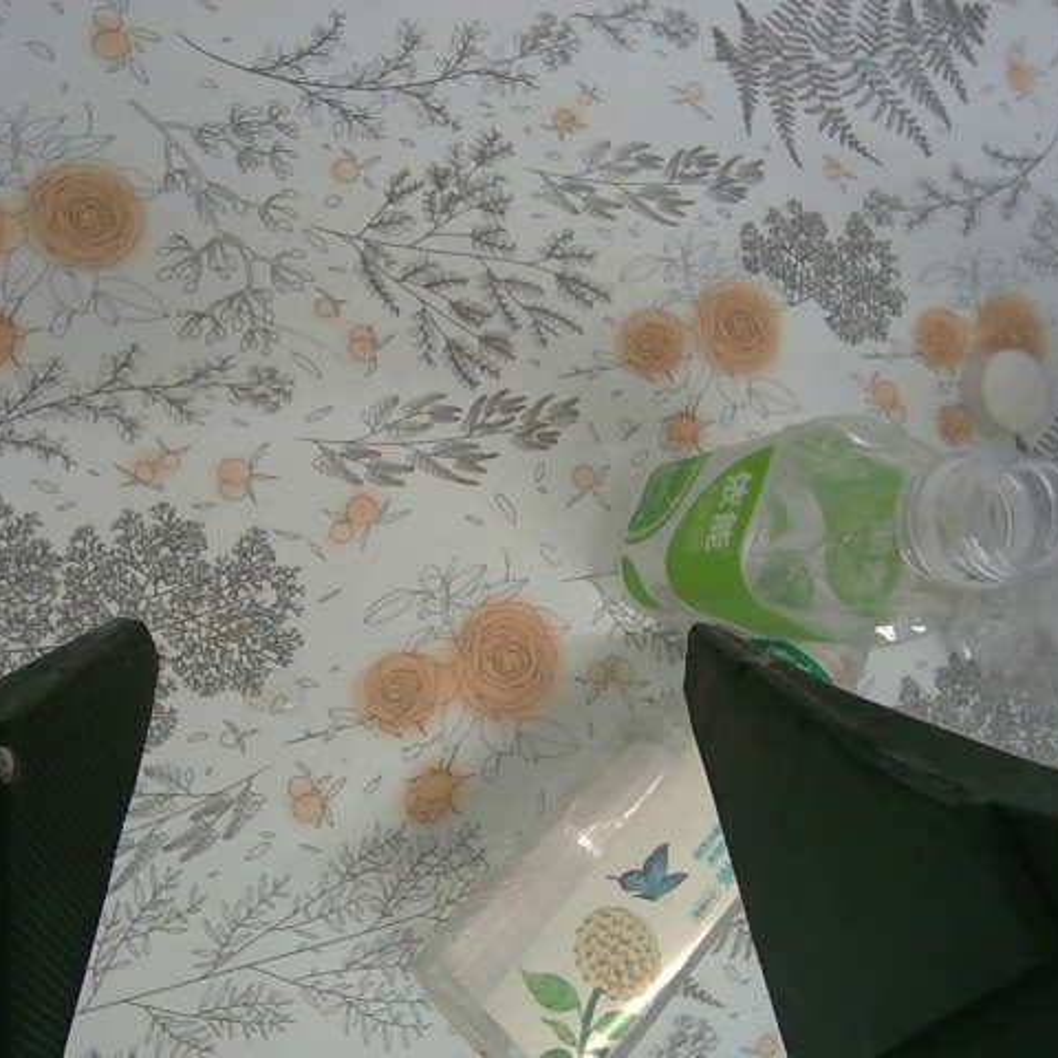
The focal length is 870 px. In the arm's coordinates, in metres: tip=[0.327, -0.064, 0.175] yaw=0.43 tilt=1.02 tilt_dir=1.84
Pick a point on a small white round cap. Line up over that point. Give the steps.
Small white round cap: pixel (1006, 391)
Going straight down, the gripper lands at: (306, 643)
Offset right in the image ≈ 0.311 m
Offset up in the image ≈ 0.112 m
Image right, in the arm's axes = (cos(yaw), sin(yaw)) = (cos(0.43), sin(0.43)) = (0.909, 0.417)
Image up, in the arm's axes = (-sin(yaw), cos(yaw)) = (-0.417, 0.909)
Move = offset right * image right + offset up * image up = 0.311 * (0.909, 0.417) + 0.112 * (-0.417, 0.909) = (0.236, 0.231) m
New position = tip + move = (0.327, -0.064) + (0.236, 0.231) = (0.563, 0.167) m
Length of the move = sqrt(0.236^2 + 0.231^2) = 0.330 m
Already lined up (within 0.02 m)? 0.330 >= 0.02, so no
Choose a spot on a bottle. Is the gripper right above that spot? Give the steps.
Bottle: pixel (829, 530)
Going straight down, the gripper lands at: (306, 643)
Offset right in the image ≈ 0.122 m
Offset up in the image ≈ 0.029 m
Image right, in the arm's axes = (cos(yaw), sin(yaw)) = (cos(0.43), sin(0.43)) = (0.909, 0.417)
Image up, in the arm's axes = (-sin(yaw), cos(yaw)) = (-0.417, 0.909)
Move = offset right * image right + offset up * image up = 0.122 * (0.909, 0.417) + 0.029 * (-0.417, 0.909) = (0.099, 0.077) m
New position = tip + move = (0.327, -0.064) + (0.099, 0.077) = (0.426, 0.013) m
Length of the move = sqrt(0.099^2 + 0.077^2) = 0.125 m
Lined up (within 0.02 m)? 0.125 >= 0.02, so no
